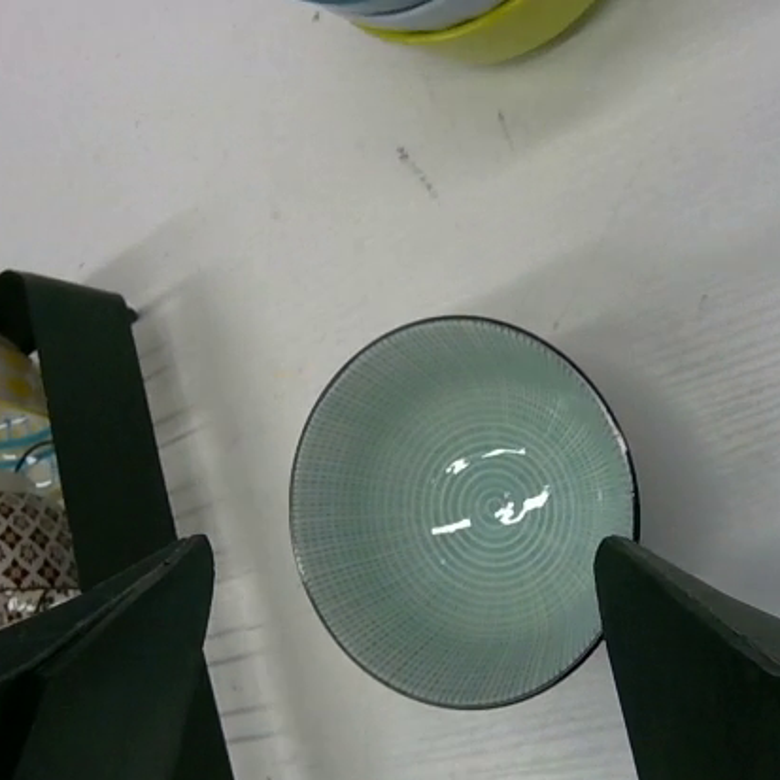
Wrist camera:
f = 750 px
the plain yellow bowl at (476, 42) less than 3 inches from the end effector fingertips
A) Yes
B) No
B
